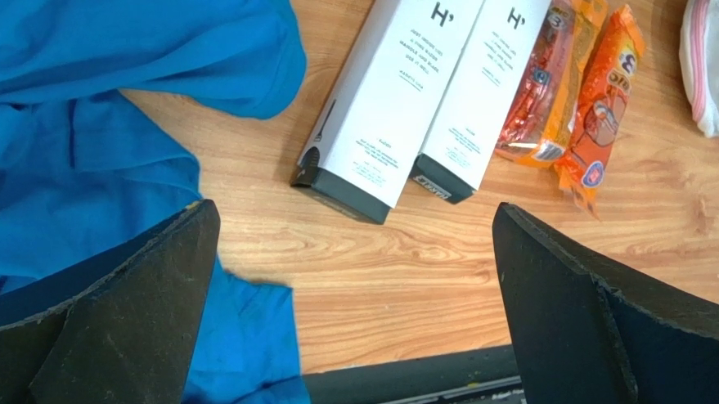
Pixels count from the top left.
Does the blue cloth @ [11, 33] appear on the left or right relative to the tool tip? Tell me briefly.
With the gripper as reference, the blue cloth @ [11, 33] sits to the left.
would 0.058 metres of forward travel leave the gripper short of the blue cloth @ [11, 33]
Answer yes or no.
Yes
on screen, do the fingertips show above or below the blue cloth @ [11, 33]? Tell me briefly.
In the image, the fingertips are below the blue cloth @ [11, 33].
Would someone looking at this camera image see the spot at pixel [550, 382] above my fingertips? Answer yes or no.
No.
